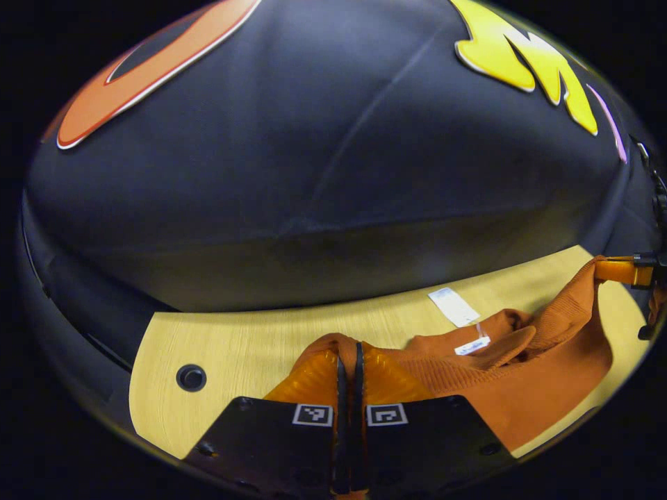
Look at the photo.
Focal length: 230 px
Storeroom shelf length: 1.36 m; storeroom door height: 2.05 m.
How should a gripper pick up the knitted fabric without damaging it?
pinch gently and lift slowly
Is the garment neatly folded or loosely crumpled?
loosely crumpled
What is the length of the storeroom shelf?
The storeroom shelf is 1.36 m long.
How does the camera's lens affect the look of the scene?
It gives a strongly curved, fisheye-style view with dark corners.
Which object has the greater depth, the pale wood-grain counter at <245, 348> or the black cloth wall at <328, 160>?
the pale wood-grain counter
